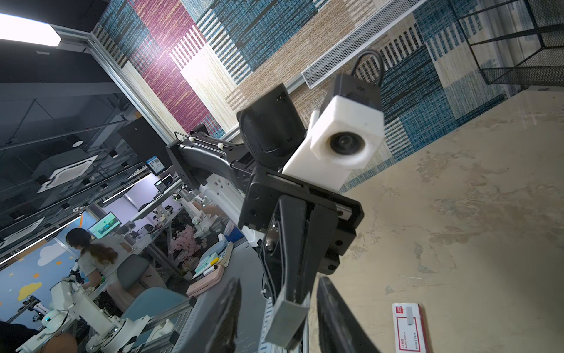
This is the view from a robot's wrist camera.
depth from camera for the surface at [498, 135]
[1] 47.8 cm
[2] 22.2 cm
[1]
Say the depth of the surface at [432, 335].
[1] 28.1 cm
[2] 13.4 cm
[1]
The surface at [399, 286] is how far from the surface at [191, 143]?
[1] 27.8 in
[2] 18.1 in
[2]
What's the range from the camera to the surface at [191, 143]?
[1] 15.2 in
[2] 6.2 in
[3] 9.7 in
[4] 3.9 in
[1]
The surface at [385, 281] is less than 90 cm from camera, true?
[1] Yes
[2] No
[1]
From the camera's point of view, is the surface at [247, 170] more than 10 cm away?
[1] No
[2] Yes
[2]
